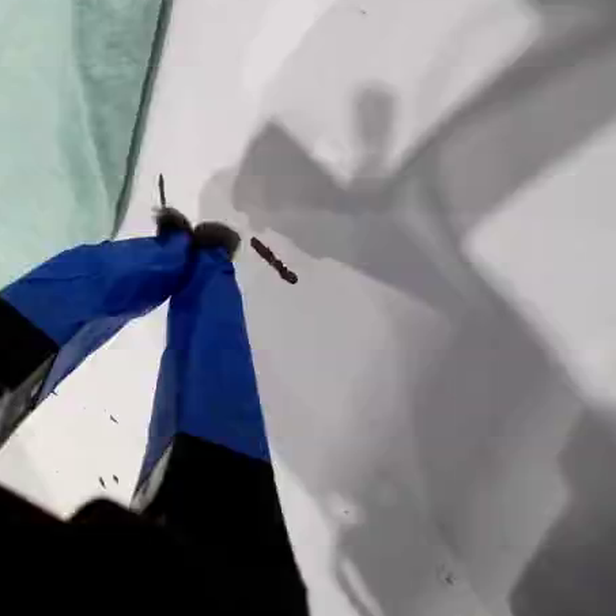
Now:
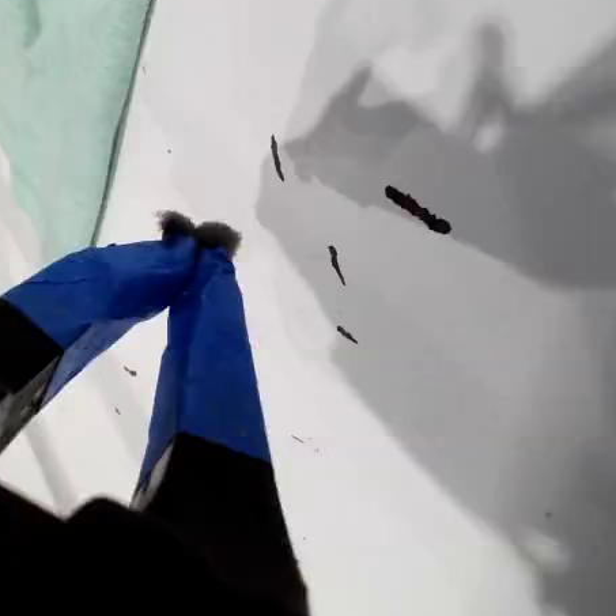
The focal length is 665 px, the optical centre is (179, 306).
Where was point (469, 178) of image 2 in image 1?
[316, 247]
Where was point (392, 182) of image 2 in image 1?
[258, 238]
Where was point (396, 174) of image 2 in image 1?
[262, 233]
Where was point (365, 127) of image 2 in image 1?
[241, 190]
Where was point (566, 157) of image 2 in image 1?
[384, 246]
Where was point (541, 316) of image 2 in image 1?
[357, 356]
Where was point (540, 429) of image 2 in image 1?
[349, 438]
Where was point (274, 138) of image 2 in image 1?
[162, 180]
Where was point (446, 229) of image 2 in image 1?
[296, 281]
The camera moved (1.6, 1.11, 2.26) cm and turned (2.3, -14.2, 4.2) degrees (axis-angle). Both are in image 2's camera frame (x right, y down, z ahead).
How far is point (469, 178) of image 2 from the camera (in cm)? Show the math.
Match in image 1: (316, 247)
Lens distortion: small
Corrected for the turn = (316, 247) rotated by (-2.3, 14.2, -4.2) degrees = (496, 253)
Parallax in y = 253 - 178 = 75 px
Pixels from centre = 253 - 306 = -53 px
Depth = (focal length · move down - pixels from centre · move ahead) / parallax = (665 · 1.11 - (-53) · 2.26) / 75 = (738.15 - (-119.78)) / 75 = 857.93 / 75 = 11.4 cm
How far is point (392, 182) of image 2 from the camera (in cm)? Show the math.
Match in image 1: (258, 238)
Lens distortion: small
Corrected for the turn = (258, 238) rotated by (-2.3, 14.2, -4.2) degrees = (428, 249)
Parallax in y = 249 - 182 = 67 px
Pixels from centre = 249 - 306 = -57 px
Depth = (focal length · move down - pixels from centre · move ahead) / parallax = (665 · 1.11 - (-57) · 2.26) / 67 = (738.15 - (-128.82)) / 67 = 866.97 / 67 = 12.9 cm
